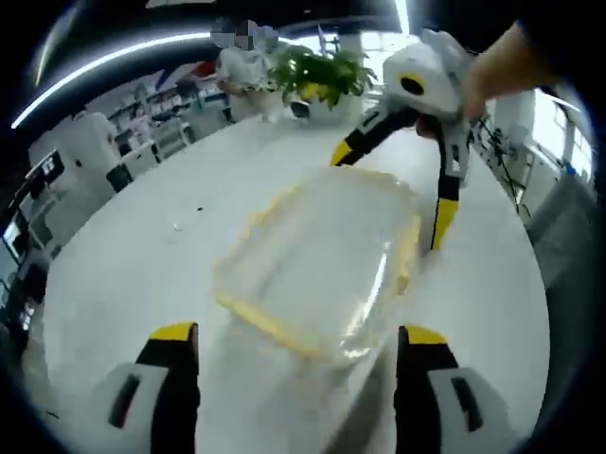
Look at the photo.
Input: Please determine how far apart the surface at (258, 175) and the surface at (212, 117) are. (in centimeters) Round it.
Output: roughly 304 centimetres
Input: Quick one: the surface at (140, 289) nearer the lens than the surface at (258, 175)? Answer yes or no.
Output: yes
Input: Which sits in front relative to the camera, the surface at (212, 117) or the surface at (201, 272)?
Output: the surface at (201, 272)
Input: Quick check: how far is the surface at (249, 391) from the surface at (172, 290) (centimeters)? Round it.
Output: roughly 15 centimetres
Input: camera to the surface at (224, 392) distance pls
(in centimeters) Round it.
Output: roughly 11 centimetres
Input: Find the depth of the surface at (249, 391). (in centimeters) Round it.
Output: roughly 12 centimetres
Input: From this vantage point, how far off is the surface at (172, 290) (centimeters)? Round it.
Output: roughly 20 centimetres
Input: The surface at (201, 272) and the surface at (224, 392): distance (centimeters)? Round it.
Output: roughly 14 centimetres
